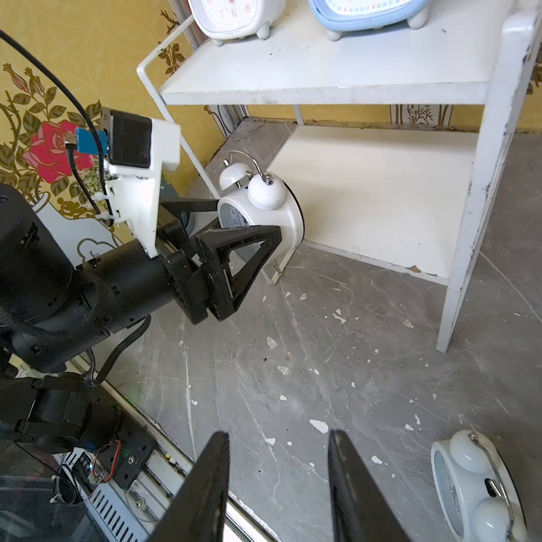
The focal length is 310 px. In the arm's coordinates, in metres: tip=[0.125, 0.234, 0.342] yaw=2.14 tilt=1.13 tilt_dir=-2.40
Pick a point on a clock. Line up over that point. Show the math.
Clock: pixel (227, 19)
Where the gripper would land: (373, 497)
Error right in the image ≈ -0.040 m
Error up in the image ≈ 0.336 m
Image right, in the arm's axes = (cos(yaw), sin(yaw)) = (cos(2.14), sin(2.14)) = (-0.539, 0.842)
Image up, in the arm's axes = (-sin(yaw), cos(yaw)) = (-0.842, -0.539)
Move = error right · image right + error up · image up = -0.040 · (-0.539, 0.842) + 0.336 · (-0.842, -0.539) = (-0.261, -0.215) m
Target = tip + move = (0.125, 0.234) + (-0.261, -0.215) = (-0.136, 0.019) m
Distance to move = √((-0.261)² + (-0.215)²) = 0.338 m
Lined up already (within 0.02 m)? 0.338 ≥ 0.02, so no
